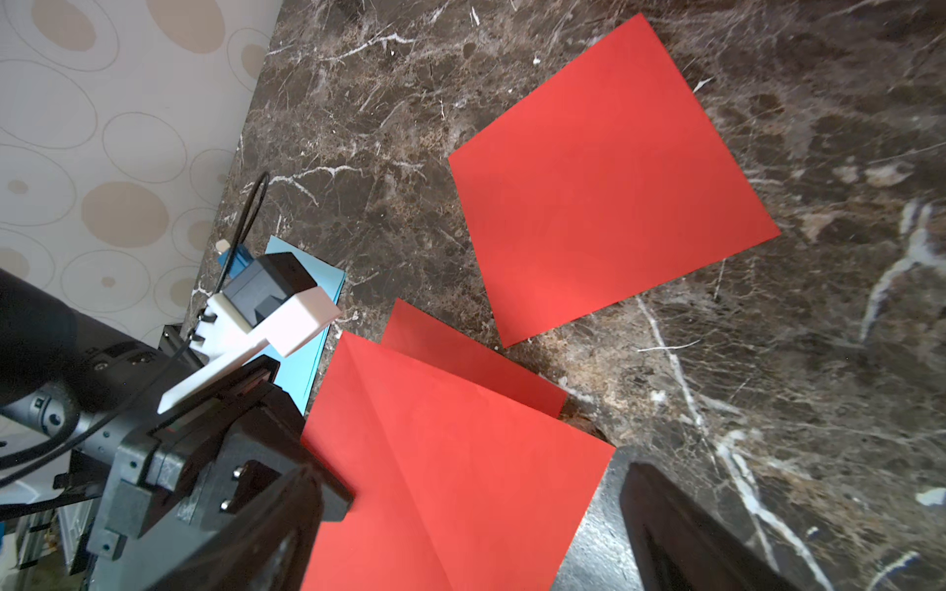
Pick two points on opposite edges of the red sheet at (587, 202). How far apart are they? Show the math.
True span ≈ 18.9 cm
Opposite edges: (523, 99), (643, 290)
Apparent span = √((643 − 523)² + (290 − 99)²) = 226 px
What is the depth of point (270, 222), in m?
0.502
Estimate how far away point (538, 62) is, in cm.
29.9
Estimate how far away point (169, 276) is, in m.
0.631
